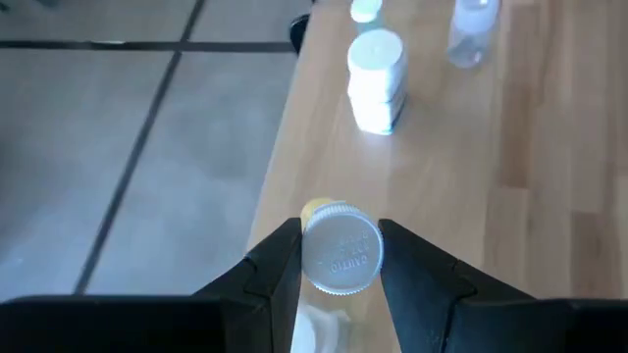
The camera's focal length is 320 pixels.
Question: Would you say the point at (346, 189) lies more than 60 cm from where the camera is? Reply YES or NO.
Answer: NO

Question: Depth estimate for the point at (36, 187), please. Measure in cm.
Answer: 182 cm

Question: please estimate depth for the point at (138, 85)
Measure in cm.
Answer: 185 cm

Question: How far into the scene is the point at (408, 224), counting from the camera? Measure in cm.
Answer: 26 cm

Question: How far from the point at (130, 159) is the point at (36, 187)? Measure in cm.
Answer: 66 cm

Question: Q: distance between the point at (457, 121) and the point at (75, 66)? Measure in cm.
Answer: 259 cm

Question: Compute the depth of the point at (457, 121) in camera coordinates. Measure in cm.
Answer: 27 cm

